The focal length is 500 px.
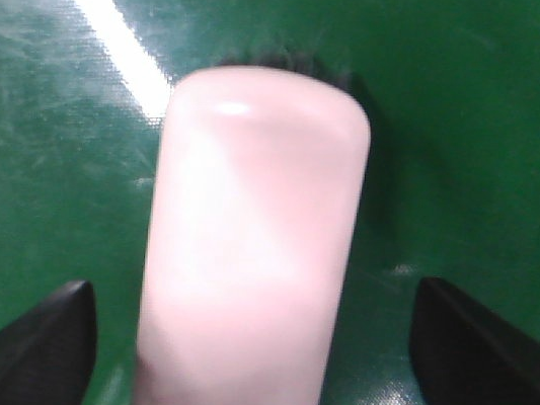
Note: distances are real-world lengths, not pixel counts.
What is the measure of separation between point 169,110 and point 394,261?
0.089 meters

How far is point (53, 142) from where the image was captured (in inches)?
5.79

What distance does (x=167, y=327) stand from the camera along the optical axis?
0.318ft

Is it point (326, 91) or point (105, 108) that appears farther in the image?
point (105, 108)

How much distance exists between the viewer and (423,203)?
0.482ft

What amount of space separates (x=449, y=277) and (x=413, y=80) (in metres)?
0.059

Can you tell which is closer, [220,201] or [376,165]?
[220,201]

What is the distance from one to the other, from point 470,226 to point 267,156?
0.281ft

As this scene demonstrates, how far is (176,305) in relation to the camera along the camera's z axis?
0.095m

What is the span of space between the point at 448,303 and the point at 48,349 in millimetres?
79

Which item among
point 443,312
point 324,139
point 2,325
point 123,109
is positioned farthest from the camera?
point 2,325

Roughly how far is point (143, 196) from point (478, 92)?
0.100 metres

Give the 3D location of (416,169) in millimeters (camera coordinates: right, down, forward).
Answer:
(42, -9, 145)

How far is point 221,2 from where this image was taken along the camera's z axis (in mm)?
135

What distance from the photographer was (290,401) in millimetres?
101

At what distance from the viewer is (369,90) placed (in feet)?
0.458

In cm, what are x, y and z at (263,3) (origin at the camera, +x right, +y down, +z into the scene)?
(-0.2, -5.4, 13.5)

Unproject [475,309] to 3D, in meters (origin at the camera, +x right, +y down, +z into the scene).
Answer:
(0.041, 0.021, 0.103)

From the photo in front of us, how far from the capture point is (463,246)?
0.150m

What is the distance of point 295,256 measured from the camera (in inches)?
3.61

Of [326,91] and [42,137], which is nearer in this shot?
[326,91]

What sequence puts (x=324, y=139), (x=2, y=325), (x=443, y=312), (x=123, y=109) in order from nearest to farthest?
(x=324, y=139) → (x=443, y=312) → (x=123, y=109) → (x=2, y=325)
